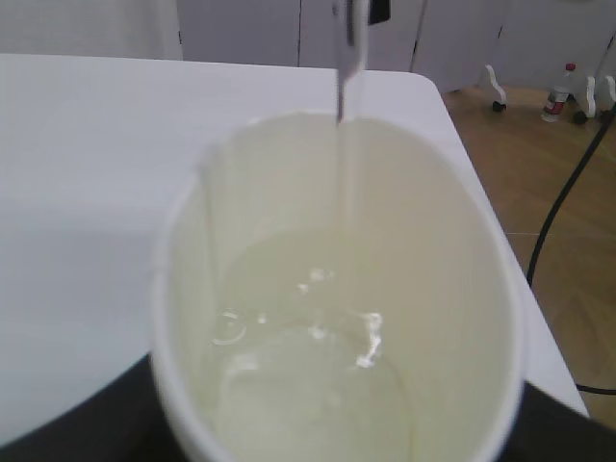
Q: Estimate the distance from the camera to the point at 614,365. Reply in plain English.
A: It's about 0.99 m away.
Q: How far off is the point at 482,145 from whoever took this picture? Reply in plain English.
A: Approximately 1.63 m.
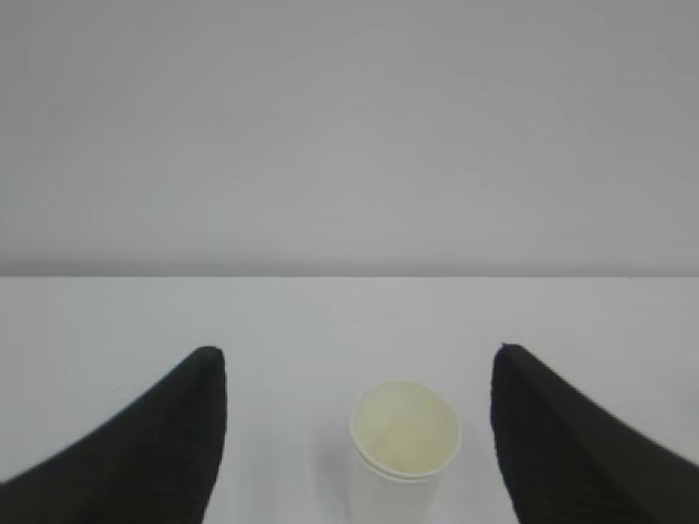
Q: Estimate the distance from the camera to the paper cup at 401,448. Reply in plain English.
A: It's about 0.37 m away.
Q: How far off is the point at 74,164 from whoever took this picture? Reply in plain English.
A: Approximately 0.52 m.
